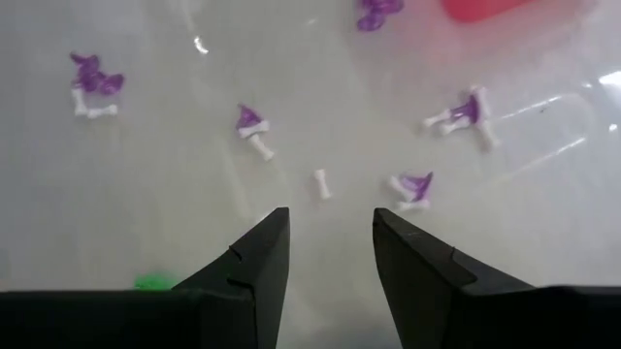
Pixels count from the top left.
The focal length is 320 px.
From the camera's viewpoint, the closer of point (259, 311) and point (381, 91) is point (259, 311).
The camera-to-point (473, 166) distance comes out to 0.25 m.
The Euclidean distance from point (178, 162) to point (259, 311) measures 0.23 m.
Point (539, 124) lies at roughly 0.26 m from the camera.
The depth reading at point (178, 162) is 0.26 m.
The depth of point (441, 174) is 0.25 m.
